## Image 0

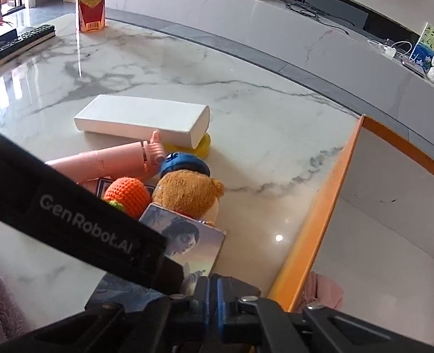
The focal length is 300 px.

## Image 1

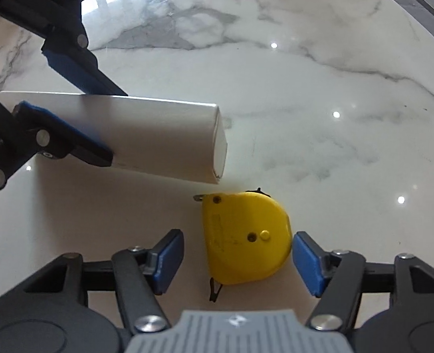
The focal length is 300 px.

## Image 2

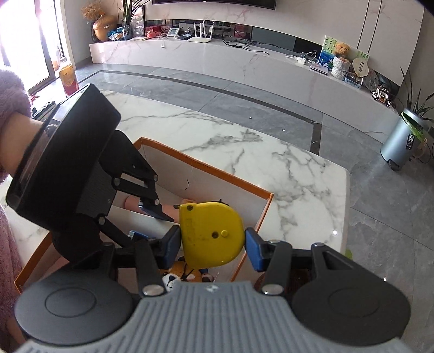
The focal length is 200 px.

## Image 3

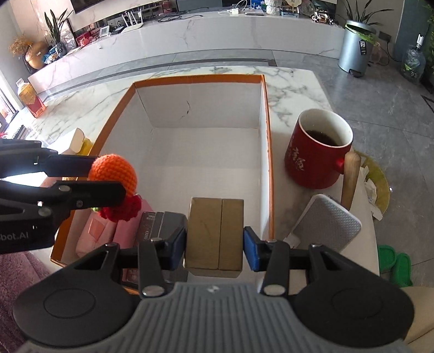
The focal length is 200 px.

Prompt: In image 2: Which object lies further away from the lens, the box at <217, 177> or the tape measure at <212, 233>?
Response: the box

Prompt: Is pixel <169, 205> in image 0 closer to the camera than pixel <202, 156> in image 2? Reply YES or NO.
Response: YES

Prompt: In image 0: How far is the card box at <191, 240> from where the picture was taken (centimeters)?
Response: 19.2 cm

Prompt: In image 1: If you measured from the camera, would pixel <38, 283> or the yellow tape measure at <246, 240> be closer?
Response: pixel <38, 283>

